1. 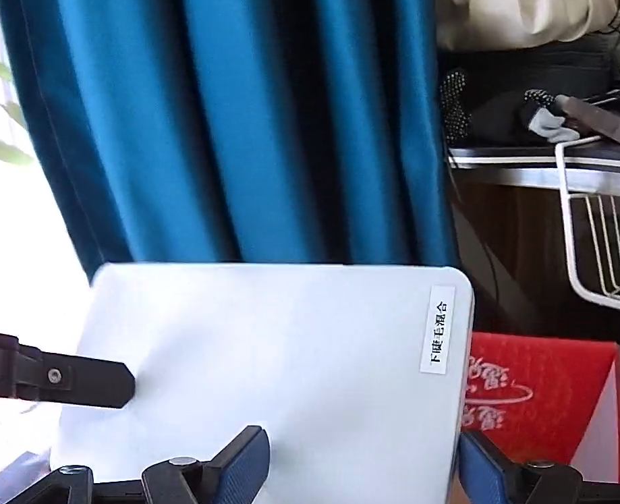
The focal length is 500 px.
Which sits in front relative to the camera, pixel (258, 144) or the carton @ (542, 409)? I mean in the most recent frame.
The closer one is the carton @ (542, 409).
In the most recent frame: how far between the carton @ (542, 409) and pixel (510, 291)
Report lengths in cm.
About 40.7 cm, straight-line.
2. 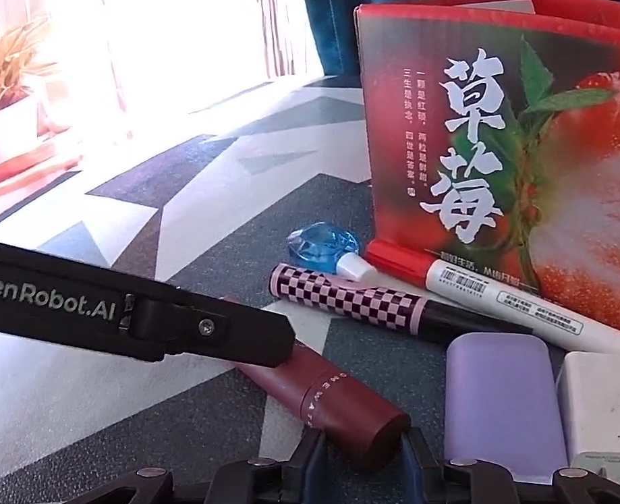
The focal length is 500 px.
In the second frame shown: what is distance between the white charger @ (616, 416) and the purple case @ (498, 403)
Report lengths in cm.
Roughly 4.1 cm in a straight line.
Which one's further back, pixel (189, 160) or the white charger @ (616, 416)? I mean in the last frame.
Pixel (189, 160), I'd say.
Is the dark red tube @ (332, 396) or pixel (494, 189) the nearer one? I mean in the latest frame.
It's the dark red tube @ (332, 396).
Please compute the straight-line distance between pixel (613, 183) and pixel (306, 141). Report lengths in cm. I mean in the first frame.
Around 25.6 cm.
